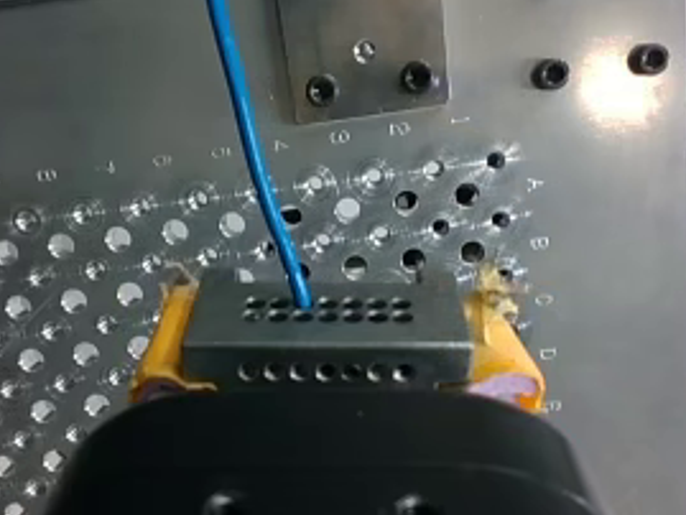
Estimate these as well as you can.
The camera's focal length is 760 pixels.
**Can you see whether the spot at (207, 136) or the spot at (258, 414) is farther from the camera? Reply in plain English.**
The more distant is the spot at (207, 136).

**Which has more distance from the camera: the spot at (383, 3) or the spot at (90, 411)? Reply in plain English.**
The spot at (90, 411) is more distant.

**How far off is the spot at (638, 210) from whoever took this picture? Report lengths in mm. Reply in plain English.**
Approximately 259 mm.

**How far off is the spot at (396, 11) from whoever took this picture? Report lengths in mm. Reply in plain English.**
243 mm from the camera.

